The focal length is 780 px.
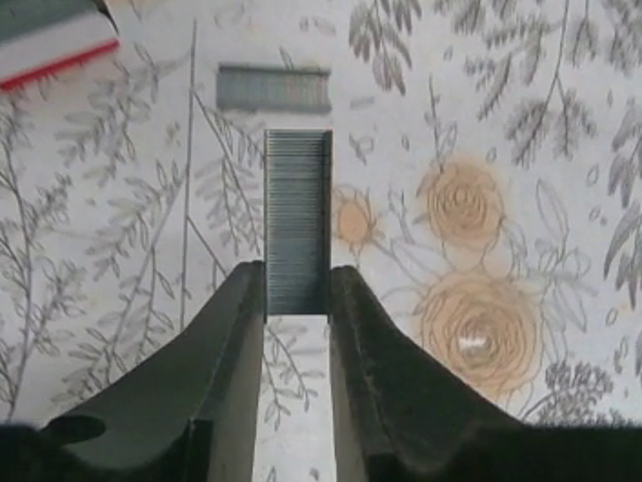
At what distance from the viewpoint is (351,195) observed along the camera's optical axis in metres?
0.249

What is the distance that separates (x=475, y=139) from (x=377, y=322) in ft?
0.533

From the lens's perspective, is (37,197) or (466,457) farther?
(37,197)

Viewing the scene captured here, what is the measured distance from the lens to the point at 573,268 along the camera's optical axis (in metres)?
0.260

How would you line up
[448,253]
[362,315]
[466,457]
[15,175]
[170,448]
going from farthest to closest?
[448,253], [15,175], [362,315], [170,448], [466,457]

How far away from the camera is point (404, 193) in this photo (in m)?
0.253

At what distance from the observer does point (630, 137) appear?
0.891ft

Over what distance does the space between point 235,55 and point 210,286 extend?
75 mm

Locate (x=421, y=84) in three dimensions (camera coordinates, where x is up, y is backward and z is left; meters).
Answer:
(0.053, -0.260, -0.033)

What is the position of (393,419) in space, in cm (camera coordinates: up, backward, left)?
(-1.7, -7.8, -0.7)

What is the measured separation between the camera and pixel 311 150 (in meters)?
0.150

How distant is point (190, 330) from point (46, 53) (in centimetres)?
15.1

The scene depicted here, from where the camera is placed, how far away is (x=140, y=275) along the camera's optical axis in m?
0.233

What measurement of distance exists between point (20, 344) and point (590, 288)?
0.178 metres

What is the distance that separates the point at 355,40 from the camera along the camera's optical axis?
0.257 m

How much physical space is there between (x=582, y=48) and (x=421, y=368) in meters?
0.214

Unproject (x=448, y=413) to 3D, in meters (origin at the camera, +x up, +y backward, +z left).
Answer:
(-0.017, -0.079, -0.013)

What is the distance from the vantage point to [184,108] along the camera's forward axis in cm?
24.3

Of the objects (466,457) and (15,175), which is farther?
(15,175)

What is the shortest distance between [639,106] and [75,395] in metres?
0.210

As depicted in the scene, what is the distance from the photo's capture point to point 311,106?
0.823 ft

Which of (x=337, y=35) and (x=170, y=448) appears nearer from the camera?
(x=170, y=448)

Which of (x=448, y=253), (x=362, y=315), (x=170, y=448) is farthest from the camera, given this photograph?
(x=448, y=253)
